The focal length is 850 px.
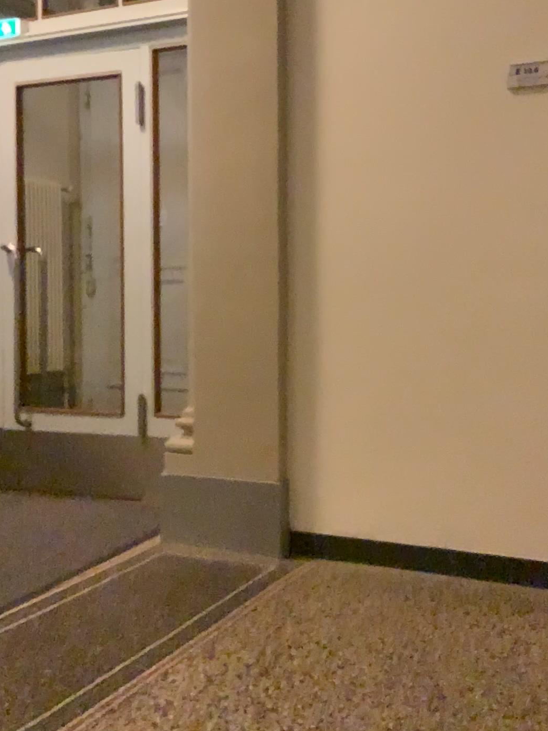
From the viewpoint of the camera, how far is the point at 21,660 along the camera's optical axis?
2363mm

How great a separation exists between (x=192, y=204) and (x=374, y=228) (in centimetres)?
75

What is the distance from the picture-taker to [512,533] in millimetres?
2971

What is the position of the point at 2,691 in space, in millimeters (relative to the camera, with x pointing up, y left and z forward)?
(-799, 666, 2182)

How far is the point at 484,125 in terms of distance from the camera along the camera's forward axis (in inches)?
114

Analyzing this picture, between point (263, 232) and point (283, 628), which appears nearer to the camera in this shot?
point (283, 628)

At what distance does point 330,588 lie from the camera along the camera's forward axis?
114 inches

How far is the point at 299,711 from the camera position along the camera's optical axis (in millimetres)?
2060

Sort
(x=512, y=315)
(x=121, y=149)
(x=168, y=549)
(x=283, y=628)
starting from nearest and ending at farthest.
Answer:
(x=283, y=628) < (x=512, y=315) < (x=168, y=549) < (x=121, y=149)

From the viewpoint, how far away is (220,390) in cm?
336

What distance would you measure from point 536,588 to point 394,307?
1.08 m

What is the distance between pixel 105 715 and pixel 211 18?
97.5 inches

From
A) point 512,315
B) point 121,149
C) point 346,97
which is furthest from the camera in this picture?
point 121,149

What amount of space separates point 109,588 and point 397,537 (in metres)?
1.03

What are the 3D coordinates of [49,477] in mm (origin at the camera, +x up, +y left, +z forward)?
(-560, 1123, 4371)

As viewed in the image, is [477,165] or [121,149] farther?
[121,149]

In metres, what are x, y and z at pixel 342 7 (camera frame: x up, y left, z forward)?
(1.34, -0.25, 3.09)

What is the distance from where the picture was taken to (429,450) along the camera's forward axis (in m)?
3.08

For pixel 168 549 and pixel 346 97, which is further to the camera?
pixel 168 549

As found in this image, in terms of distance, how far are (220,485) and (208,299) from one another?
2.39 feet

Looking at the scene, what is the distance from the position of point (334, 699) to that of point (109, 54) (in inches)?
126

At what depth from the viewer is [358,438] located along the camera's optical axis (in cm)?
319

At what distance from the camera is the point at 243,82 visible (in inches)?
126
